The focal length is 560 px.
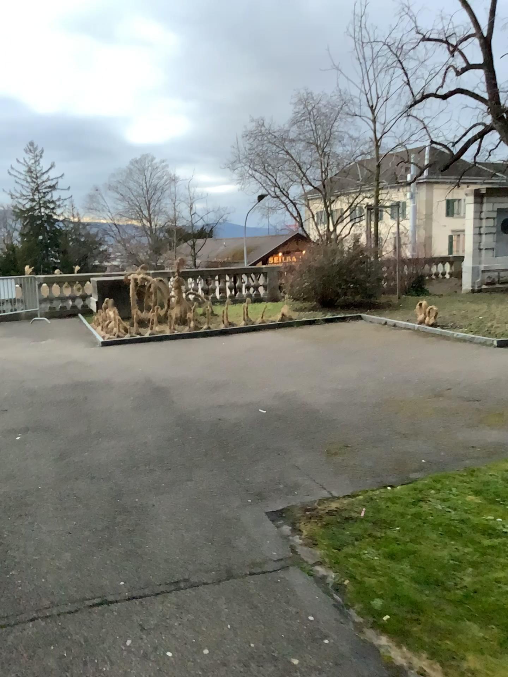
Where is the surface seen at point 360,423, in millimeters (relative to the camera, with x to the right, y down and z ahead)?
(880, 758, 4637)

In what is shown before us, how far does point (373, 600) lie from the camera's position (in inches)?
92.8

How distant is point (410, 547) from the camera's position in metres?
2.73

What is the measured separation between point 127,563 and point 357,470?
1.65m

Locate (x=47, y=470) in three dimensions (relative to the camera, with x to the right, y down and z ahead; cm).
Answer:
(-139, 94, 380)

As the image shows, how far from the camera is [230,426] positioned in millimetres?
4676

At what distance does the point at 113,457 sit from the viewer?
401cm

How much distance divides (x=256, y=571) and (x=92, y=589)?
0.74 metres

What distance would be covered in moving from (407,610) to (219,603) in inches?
30.5

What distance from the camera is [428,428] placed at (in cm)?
443

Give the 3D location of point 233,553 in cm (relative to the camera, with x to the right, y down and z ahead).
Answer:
(-10, 109, 277)

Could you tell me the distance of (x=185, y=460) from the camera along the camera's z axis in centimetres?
394

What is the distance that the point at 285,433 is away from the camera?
4453mm

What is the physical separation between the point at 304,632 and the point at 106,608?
2.73 ft

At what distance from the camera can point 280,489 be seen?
347 centimetres

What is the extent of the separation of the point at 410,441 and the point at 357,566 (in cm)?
173

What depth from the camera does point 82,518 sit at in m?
3.13
